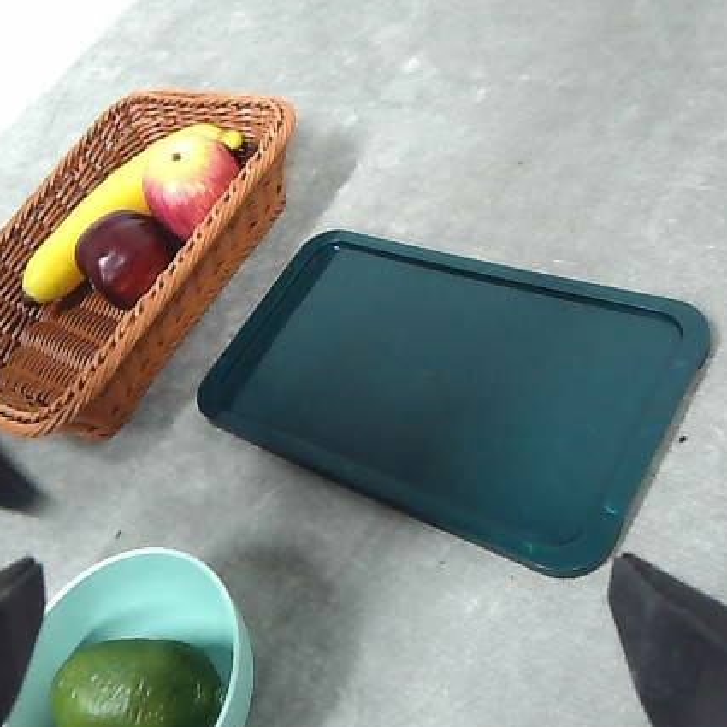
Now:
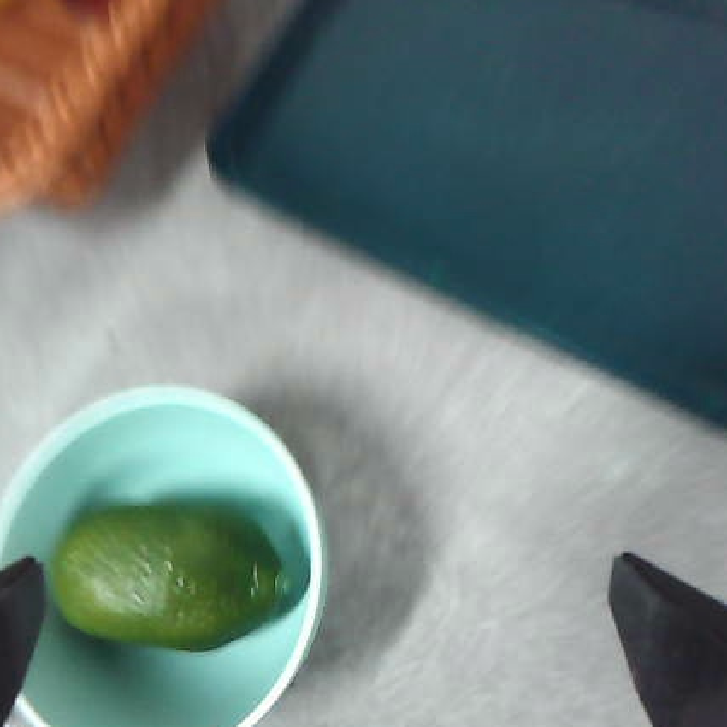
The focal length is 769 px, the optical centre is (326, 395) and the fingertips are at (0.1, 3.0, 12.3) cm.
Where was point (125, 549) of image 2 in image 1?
[103, 665]
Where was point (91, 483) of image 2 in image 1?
[89, 630]
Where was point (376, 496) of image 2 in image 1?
[301, 636]
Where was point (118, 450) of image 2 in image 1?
[110, 601]
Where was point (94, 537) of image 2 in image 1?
[84, 659]
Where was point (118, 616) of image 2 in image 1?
[93, 717]
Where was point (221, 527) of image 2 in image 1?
[176, 650]
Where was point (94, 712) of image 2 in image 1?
out of view
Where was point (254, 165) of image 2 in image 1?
[229, 402]
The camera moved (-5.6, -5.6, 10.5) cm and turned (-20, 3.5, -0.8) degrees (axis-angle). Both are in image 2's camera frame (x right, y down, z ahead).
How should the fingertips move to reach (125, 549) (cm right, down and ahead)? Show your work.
In image 1: (103, 665)
Lens distortion: small
With the camera's turn undone = (103, 665) rotated by (20, -3.5, 0.8) degrees = (63, 385)
Shift in y = 385 - 549 = -164 px
Pixels from centre = 385 - 395 = -10 px
Depth = (focal length × move down - pixels from centre × move ahead) / shift = (769 × (-5.6) - (-10) × 10.5) / (-164) = (-4306.4 - (-105)) / (-164) = -4201.4 / (-164) = 25.6 cm
Right of the camera = (x - centre x) × depth / focal length = (125 - 326) × 25.6 / 769 = -6.7 cm
Down from the camera = (y - centre y) × depth / focal length = (549 - 395) × 25.6 / 769 = 5.1 cm
From the fingertips = (right, down, depth) - fingertips = (-6.7, 5.1, 25.6) - (0.1, 3.0, 12.3) = (-6.8, 2.1, 13.3) cm
Between the fingers? no
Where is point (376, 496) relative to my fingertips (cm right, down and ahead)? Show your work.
In image 1: (301, 636)
Lens distortion: small
With the camera's turn undone = (301, 636) rotated by (20, -3.5, 0.8) degrees = (254, 360)
Shift in y = 360 - 496 = -136 px
Pixels from centre = 360 - 395 = -35 px
Depth = (focal length × move down - pixels from centre × move ahead) / shift = (769 × (-5.6) - (-35) × 10.5) / (-136) = (-4306.4 - (-367.5)) / (-136) = -3938.9 / (-136) = 29.0 cm
Right of the camera = (x - centre x) × depth / focal length = (376 - 326) × 29.0 / 769 = 1.9 cm
Down from the camera = (y - centre y) × depth / focal length = (496 - 395) × 29.0 / 769 = 3.8 cm
From the fingertips = (right, down, depth) - fingertips = (1.9, 3.8, 29.0) - (0.1, 3.0, 12.3) = (1.8, 0.8, 16.7) cm
Between the fingers? no
